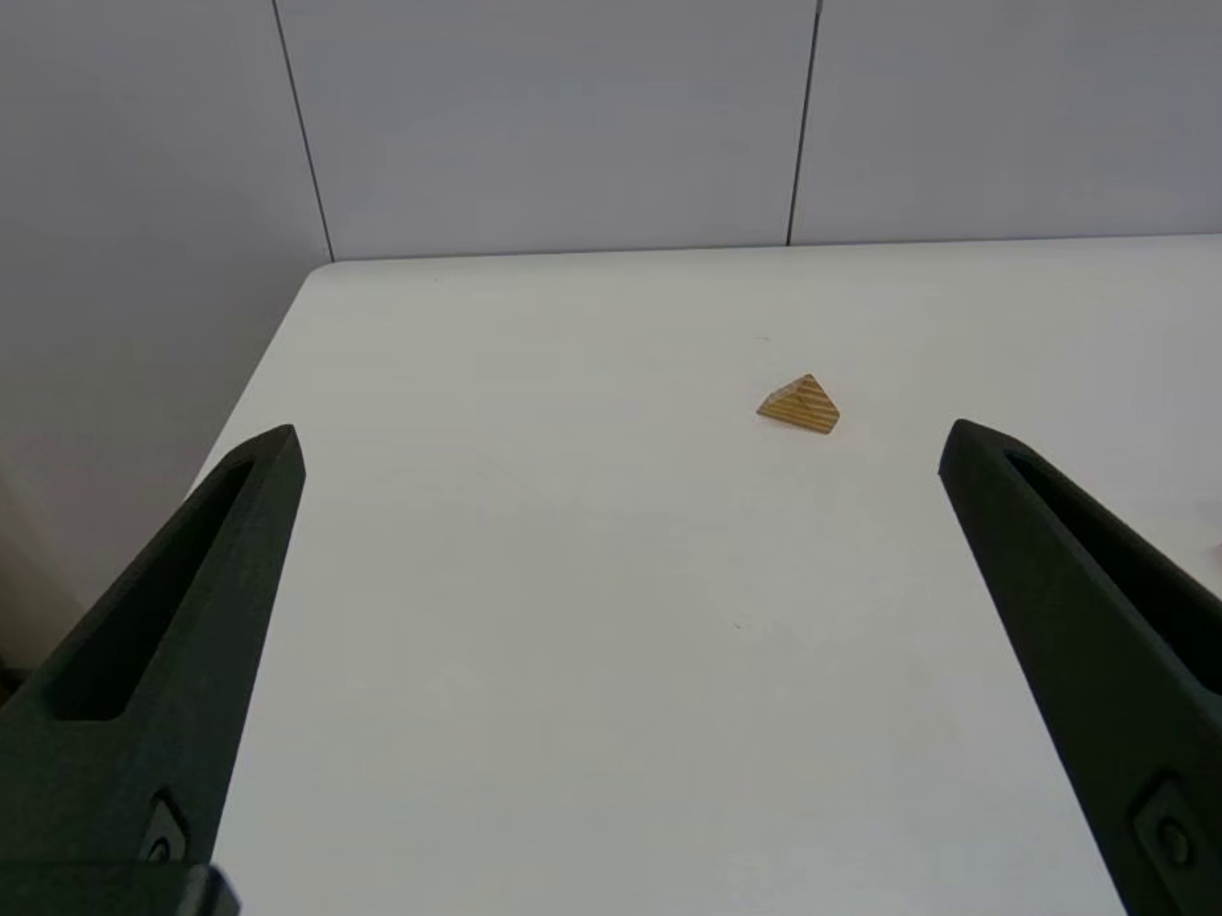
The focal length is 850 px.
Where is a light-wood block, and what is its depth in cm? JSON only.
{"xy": [803, 406], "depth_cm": 54.3}
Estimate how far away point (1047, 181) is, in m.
0.692
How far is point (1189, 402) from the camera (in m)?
0.542
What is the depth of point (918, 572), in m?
0.437
